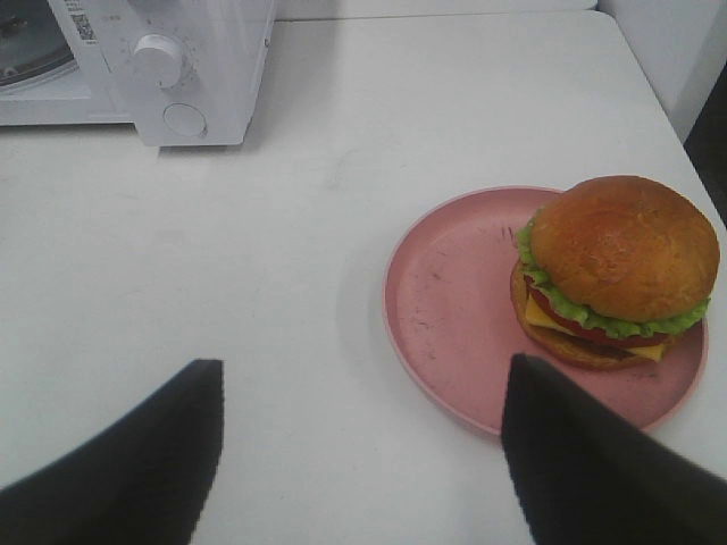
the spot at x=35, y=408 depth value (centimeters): 37.6
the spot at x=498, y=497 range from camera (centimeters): 32.7
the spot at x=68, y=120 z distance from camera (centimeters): 51.8
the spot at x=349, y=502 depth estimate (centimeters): 32.8
